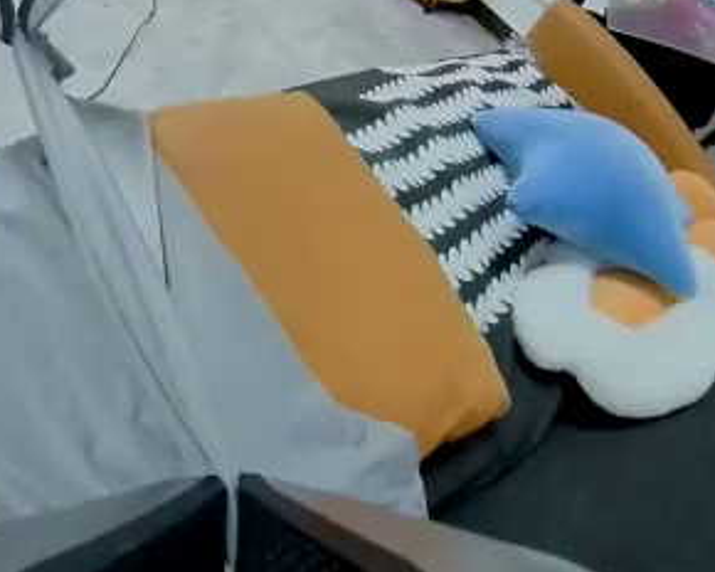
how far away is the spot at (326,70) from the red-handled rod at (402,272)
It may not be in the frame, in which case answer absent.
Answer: absent
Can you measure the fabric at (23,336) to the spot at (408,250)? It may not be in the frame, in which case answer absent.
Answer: 12.1 inches.
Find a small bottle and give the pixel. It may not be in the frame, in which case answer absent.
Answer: absent
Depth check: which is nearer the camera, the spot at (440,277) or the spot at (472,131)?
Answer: The spot at (440,277).
